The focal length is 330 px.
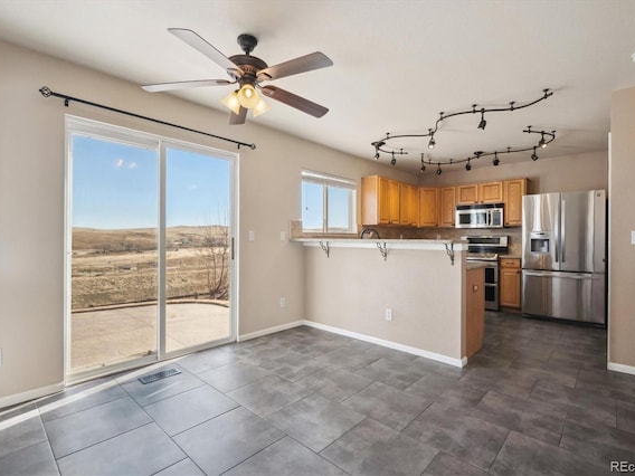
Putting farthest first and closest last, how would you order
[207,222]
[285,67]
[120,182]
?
[207,222]
[120,182]
[285,67]

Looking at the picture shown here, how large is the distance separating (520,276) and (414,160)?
265cm

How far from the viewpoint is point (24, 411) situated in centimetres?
234

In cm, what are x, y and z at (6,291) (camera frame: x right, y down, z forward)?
(-226, 39, 243)

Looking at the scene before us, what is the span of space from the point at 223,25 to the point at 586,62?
272 cm

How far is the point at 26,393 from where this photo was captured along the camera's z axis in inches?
98.4

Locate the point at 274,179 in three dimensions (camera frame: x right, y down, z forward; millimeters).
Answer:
(-552, -763, 4246)

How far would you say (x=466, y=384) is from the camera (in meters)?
2.67

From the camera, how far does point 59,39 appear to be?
237 centimetres

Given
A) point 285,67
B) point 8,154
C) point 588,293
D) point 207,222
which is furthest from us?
point 588,293

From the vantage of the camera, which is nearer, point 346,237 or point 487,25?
point 487,25

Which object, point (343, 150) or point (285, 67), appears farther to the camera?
point (343, 150)

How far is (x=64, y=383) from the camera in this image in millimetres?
2682

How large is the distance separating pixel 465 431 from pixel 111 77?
153 inches

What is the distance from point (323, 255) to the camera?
4.38 metres

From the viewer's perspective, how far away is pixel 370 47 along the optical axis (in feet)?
7.77

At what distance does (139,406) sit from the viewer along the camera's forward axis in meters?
2.40

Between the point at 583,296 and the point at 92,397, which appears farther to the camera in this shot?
the point at 583,296

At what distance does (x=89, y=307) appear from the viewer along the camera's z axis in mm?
2919

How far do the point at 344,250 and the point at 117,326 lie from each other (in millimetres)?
2529

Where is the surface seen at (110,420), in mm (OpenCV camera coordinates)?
(-1382, 1221, 2214)

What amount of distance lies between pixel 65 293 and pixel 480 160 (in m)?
6.08

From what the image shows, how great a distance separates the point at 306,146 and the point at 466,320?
10.1 ft
